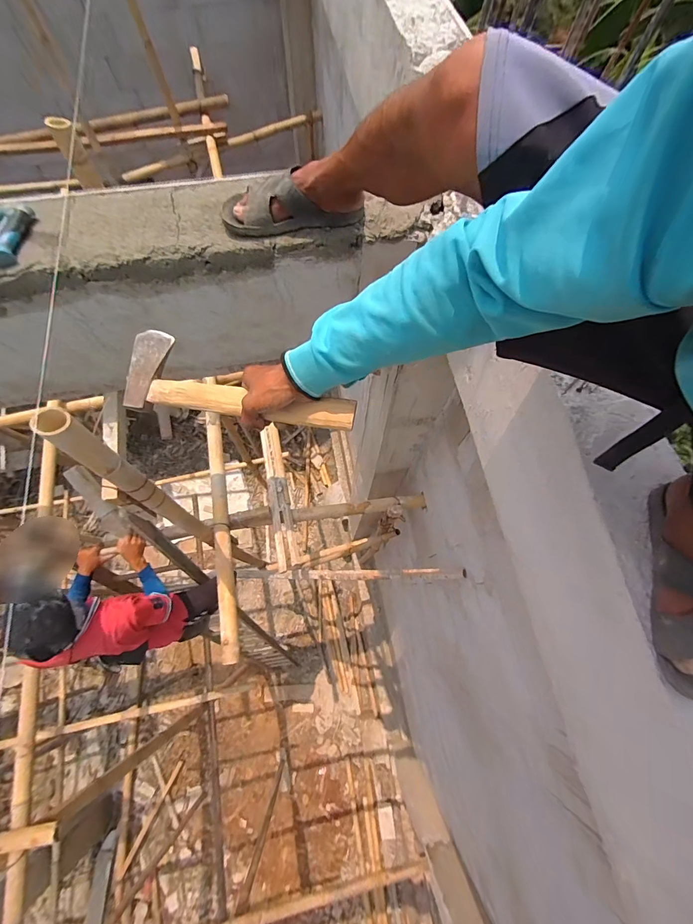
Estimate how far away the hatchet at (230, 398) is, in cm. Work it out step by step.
Edges: (126, 378), (356, 403)
Real size ≈ 31.9 cm
Size in the image = √((356 - 126)² + (403 - 378)²) = 231 px
Focal length ≈ 370 px
Depth = focal length · real size / size in the image = 370 · 31.9 / 231 = 51.1 cm
